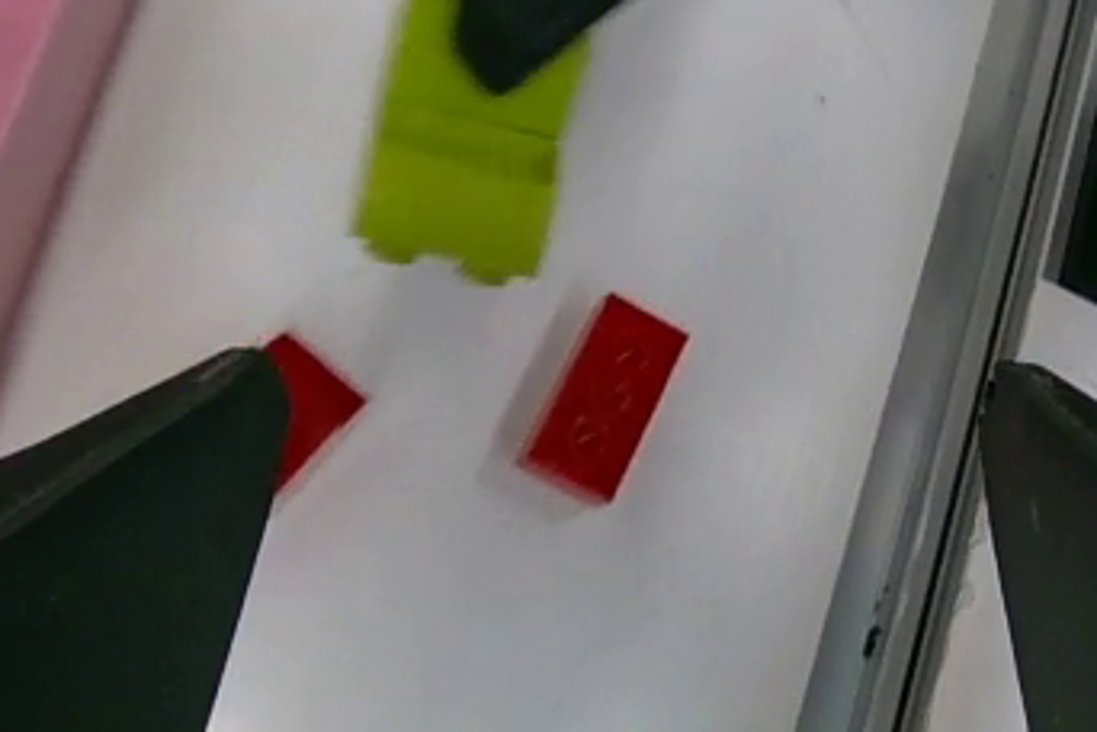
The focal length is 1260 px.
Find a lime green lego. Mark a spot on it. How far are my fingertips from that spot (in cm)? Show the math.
Where the fingertips would meet: pixel (615, 390), depth ≈ 14.9 cm
Lime green lego: pixel (463, 165), depth ≈ 20.9 cm
Ahead = object depth - fingertip depth = 20.9 - 14.9 = 6.0 cm
Right of the fingertips ≈ -2.8 cm
Down from the fingertips ≈ -3.0 cm
Distance = √(ahead² + right² + down²) = √(6.0² + (-2.8)² + (-3.0)²) = 7.3 cm
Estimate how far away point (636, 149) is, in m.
0.466
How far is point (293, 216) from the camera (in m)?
0.419
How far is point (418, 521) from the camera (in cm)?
40.4
